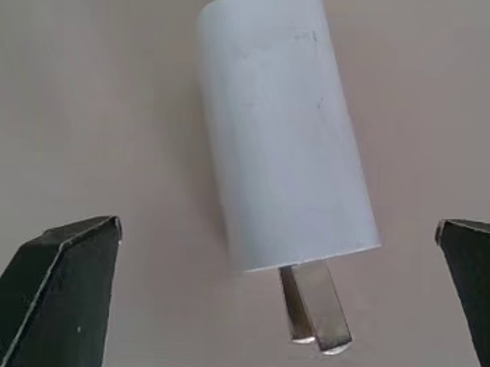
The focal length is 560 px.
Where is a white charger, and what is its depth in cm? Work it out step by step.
Position in the image: (285, 129)
Endpoints: (218, 189), (360, 156)
Size in the image = √((360 - 218)² + (189 - 156)²) = 146 px
Physical size ≈ 3.0 cm
Distance = focal length · physical size / size in the image = 560 · 3.0 / 146 = 11.5 cm
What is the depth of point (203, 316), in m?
0.115
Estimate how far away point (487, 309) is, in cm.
8.6
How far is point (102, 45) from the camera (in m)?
0.134
